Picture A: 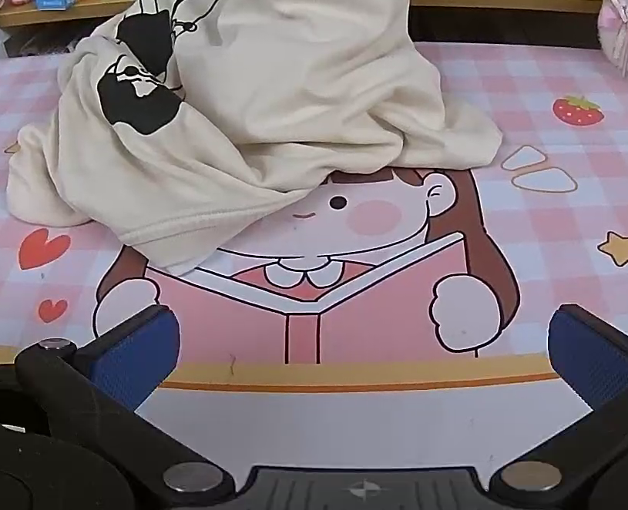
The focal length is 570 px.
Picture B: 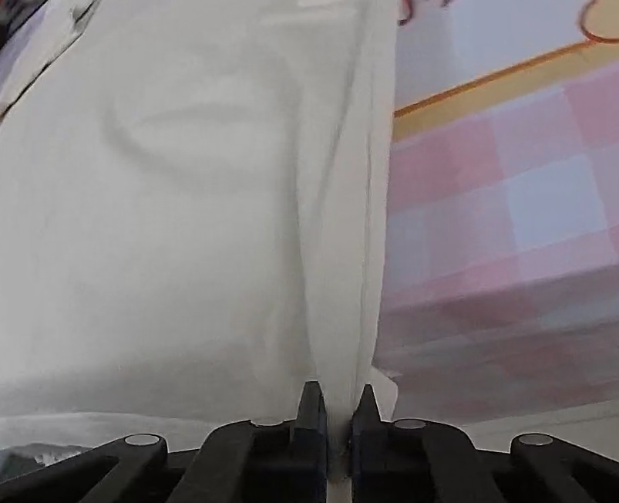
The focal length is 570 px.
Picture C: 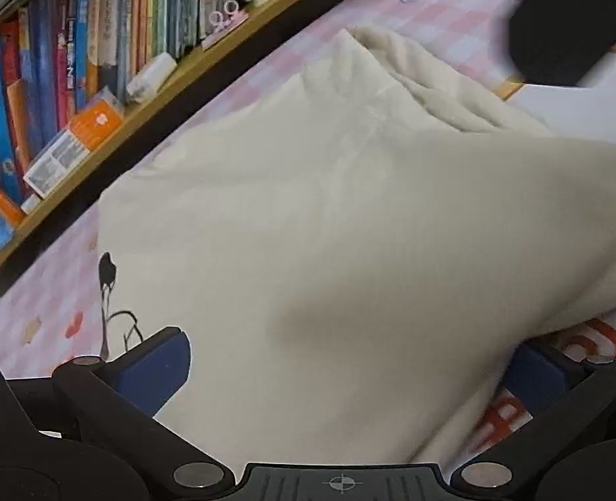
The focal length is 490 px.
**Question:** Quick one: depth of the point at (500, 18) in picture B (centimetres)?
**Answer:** About 20.0 cm

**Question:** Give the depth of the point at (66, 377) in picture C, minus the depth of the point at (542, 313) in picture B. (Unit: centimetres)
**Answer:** -6.8 cm

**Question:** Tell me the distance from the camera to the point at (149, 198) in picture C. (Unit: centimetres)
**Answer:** About 33.2 cm

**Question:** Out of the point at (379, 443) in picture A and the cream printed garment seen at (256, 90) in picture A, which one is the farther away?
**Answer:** The cream printed garment seen at (256, 90) in picture A

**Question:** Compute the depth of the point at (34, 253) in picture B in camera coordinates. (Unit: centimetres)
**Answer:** About 34.3 cm

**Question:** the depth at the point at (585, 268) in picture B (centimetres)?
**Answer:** About 14.5 cm

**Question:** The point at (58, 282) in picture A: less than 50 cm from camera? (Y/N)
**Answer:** Y

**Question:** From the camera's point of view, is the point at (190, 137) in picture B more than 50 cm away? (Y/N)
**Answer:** N

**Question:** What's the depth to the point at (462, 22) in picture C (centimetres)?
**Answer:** About 30.6 cm

